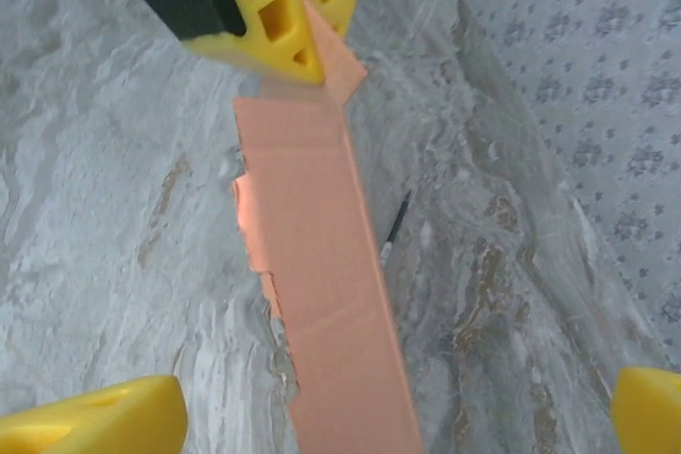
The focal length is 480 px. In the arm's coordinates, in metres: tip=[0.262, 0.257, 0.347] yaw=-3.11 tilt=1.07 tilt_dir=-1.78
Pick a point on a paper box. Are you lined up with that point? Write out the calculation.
Paper box: at (331, 310)
Spot straight below the gripper: (358, 415)
Gap right in the picture ≈ -0.010 m
Gap up in the picture ≈ 0.021 m
Picture right, in the arm's axes = (cos(yaw), sin(yaw)) = (cos(-3.11), sin(-3.11)) = (-1.000, -0.032)
Picture up, in the arm's axes = (-sin(yaw), cos(yaw)) = (0.032, -1.000)
Move = gap right · picture right + gap up · picture up = -0.010 · (-1.000, -0.032) + 0.021 · (0.032, -1.000) = (0.011, -0.021) m
Target = tip + move = (0.262, 0.257) + (0.011, -0.021) = (0.273, 0.236) m
Distance to move = √(0.011² + (-0.021)²) = 0.024 m
Lined up (within 0.02 m)? 0.024 ≥ 0.02, so no
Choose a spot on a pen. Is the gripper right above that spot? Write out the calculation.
Pen: at (395, 227)
Spot straight below the gripper: (358, 415)
Gap right in the picture ≈ 0.137 m
Gap up in the picture ≈ 0.251 m
Picture right, in the arm's axes = (cos(yaw), sin(yaw)) = (cos(-3.11), sin(-3.11)) = (-1.000, -0.032)
Picture up, in the arm's axes = (-sin(yaw), cos(yaw)) = (0.032, -1.000)
Move = gap right · picture right + gap up · picture up = 0.137 · (-1.000, -0.032) + 0.251 · (0.032, -1.000) = (-0.129, -0.255) m
Target = tip + move = (0.262, 0.257) + (-0.129, -0.255) = (0.133, 0.002) m
Distance to move = √((-0.129)² + (-0.255)²) = 0.286 m
Lined up (within 0.02 m)? 0.286 ≥ 0.02, so no
